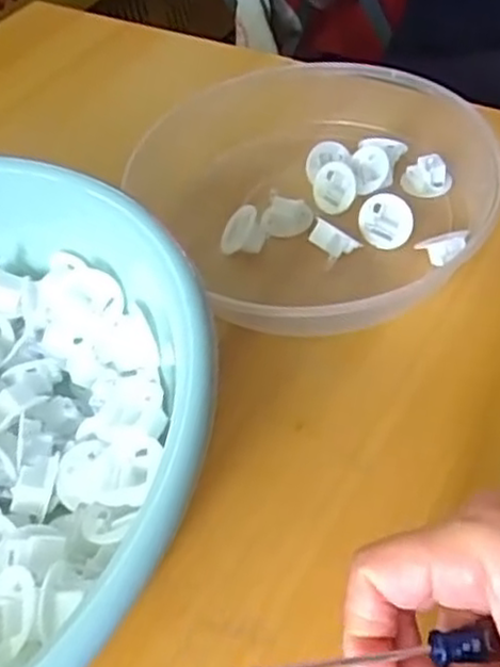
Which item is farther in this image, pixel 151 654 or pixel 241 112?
pixel 241 112

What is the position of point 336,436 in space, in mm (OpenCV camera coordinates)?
(44, 50, 372)

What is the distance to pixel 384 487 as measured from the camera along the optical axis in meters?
0.35

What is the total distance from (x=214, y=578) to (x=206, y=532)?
0.069 ft

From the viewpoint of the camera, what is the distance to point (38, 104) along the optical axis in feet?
2.40

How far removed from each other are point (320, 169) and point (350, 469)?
20.1 cm

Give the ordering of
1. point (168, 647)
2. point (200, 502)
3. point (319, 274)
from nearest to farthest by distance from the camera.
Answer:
point (168, 647) → point (200, 502) → point (319, 274)

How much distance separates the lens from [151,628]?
13.05 inches

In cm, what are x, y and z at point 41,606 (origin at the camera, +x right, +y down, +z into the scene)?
(-7.6, 10.0, 29.2)

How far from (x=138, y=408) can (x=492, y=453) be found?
0.560 ft

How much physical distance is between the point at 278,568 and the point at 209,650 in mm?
42

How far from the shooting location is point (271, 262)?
0.46 m

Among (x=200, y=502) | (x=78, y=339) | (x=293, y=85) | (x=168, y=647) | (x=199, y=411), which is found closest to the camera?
(x=199, y=411)

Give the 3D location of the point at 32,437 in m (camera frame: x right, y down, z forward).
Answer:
(-0.102, 0.048, 0.369)

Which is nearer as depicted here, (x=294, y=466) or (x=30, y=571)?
(x=30, y=571)

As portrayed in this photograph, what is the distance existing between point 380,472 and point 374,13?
1107 mm

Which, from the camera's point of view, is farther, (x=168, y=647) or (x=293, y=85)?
(x=293, y=85)

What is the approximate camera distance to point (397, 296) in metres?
0.38

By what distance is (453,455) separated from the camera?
14.30 inches

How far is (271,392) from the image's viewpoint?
0.39 m

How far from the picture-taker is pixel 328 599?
0.33 metres

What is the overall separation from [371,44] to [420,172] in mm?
1005

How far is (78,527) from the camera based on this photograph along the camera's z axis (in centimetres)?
32.8
